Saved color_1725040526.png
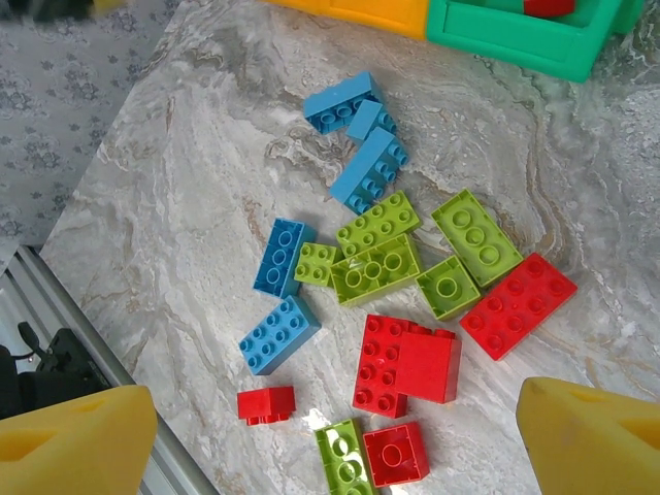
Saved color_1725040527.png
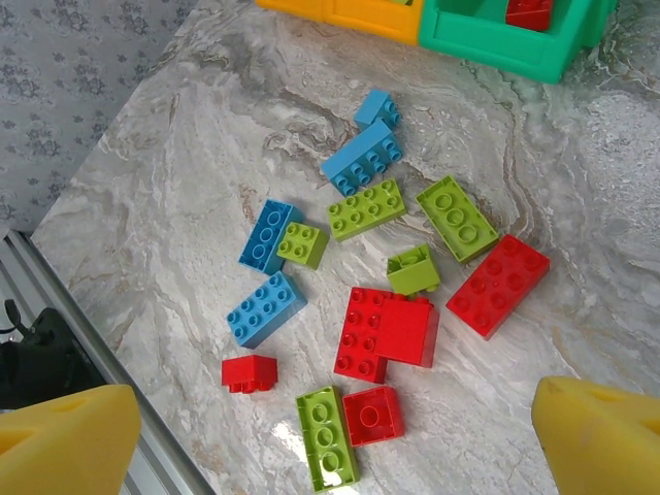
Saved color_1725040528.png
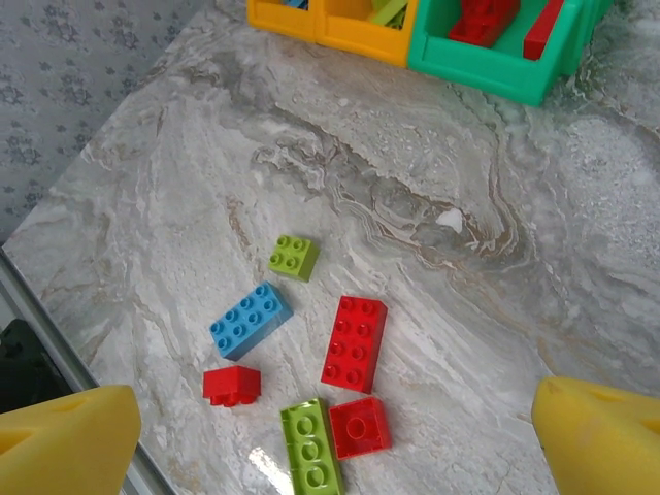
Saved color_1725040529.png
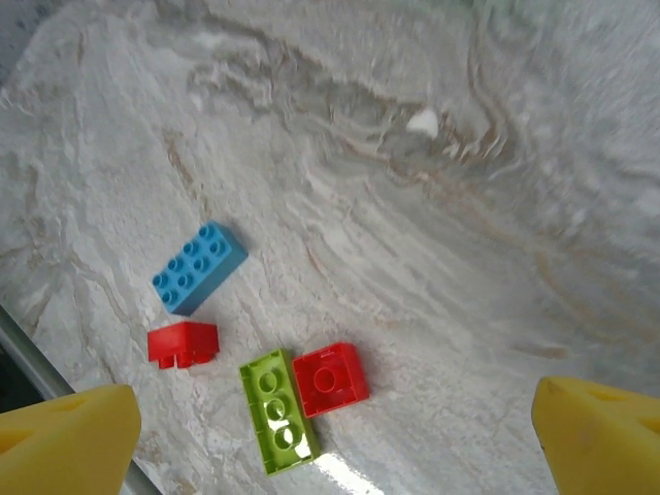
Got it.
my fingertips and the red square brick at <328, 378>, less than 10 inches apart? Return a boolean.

true

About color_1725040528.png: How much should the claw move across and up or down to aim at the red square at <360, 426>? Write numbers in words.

right one inch / down six inches

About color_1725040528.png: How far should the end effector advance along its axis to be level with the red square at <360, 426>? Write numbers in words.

five inches

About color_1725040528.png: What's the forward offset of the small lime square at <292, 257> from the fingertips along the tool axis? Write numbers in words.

nine inches

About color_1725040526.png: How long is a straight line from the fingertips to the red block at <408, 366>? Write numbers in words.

seven inches

